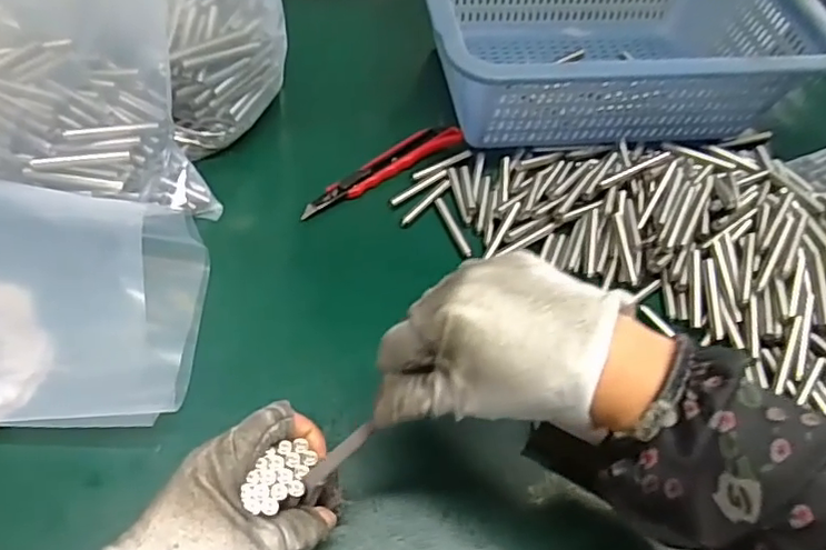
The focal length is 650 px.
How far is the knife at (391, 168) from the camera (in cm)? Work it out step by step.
Opposite edges: (301, 215), (462, 132)
True span across the line of sight ≈ 14.2 cm
Span in pixels = √((462 - 301)² + (215 - 132)²) = 181 px
Distance from the camera = focal length · true span / span in pixels = 650 · 14.2 / 181 = 51.0 cm
